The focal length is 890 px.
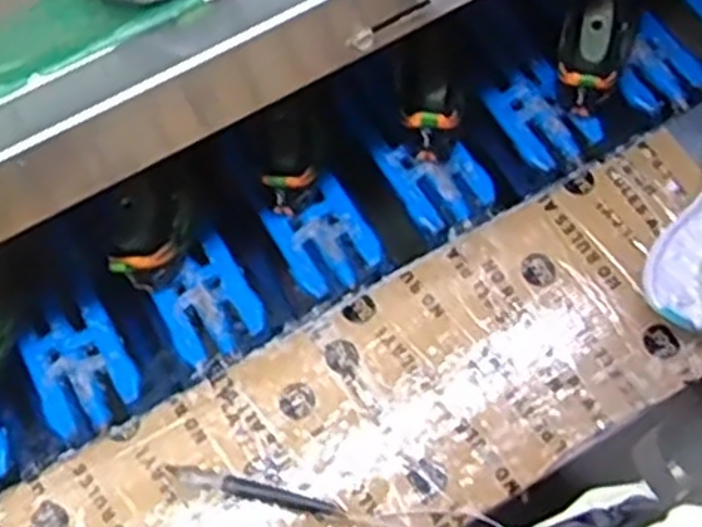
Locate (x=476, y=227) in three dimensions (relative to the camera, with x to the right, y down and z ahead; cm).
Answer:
(13.2, -3.8, 93.0)

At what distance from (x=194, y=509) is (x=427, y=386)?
247 millimetres

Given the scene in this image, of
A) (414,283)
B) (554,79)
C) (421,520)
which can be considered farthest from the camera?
(554,79)

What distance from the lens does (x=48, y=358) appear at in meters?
0.94

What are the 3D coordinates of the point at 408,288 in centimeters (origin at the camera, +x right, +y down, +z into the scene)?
(5.9, 2.5, 90.7)

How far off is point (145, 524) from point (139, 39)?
1.538ft

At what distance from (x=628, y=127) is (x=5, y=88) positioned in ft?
2.42

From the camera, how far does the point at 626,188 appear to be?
3.083 ft

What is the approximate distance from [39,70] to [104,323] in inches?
17.76

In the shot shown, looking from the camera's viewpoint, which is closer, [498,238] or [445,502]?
[445,502]

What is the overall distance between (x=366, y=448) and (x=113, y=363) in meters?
0.28

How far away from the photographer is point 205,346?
3.059 ft

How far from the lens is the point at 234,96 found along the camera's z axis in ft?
3.37

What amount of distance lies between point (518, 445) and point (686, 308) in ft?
0.68

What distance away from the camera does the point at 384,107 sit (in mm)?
1056

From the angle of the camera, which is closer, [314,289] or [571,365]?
[571,365]

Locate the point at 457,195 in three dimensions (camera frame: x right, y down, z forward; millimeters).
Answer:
(118, -75, 985)

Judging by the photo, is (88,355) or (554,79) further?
(554,79)

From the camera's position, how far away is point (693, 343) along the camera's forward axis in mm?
869

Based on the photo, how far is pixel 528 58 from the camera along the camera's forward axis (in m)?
1.08

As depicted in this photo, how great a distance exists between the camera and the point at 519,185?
1.24 meters

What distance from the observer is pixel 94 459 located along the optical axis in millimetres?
846

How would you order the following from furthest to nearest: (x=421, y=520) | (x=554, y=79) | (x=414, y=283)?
1. (x=554, y=79)
2. (x=414, y=283)
3. (x=421, y=520)
